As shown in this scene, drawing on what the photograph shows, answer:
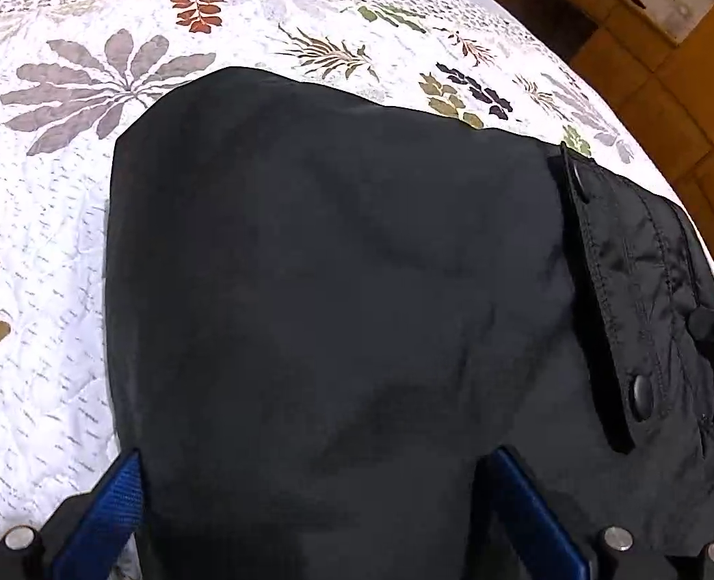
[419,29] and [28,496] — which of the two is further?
[419,29]

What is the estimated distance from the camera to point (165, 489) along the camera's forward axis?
0.085 m

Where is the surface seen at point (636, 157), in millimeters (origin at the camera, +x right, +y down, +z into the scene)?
(428, -213, 518)

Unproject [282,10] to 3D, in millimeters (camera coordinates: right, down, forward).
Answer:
(-68, -291, 360)

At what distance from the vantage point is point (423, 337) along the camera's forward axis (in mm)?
110

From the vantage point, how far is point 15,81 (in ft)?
0.659

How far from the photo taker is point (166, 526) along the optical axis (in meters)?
0.082

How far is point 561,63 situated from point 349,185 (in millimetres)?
813

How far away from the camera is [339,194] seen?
0.117 m

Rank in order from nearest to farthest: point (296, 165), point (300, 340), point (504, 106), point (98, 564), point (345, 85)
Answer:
point (98, 564), point (300, 340), point (296, 165), point (345, 85), point (504, 106)

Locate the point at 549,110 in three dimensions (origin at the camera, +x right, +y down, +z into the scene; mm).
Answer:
(231, -218, 434)

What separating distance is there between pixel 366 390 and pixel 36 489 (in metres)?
0.119

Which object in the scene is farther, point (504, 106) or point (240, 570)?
point (504, 106)

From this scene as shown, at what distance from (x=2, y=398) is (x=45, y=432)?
0.94 inches

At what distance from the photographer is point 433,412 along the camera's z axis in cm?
10.4

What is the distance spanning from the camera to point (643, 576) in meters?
0.050

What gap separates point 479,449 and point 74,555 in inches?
3.97

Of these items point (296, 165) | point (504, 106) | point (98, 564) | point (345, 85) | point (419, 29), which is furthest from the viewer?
point (419, 29)

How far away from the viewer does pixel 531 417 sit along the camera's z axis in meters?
0.116

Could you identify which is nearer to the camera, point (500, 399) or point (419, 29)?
point (500, 399)

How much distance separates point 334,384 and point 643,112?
178.9 cm

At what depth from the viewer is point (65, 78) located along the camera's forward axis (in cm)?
21.9

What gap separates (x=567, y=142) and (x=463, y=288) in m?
0.380
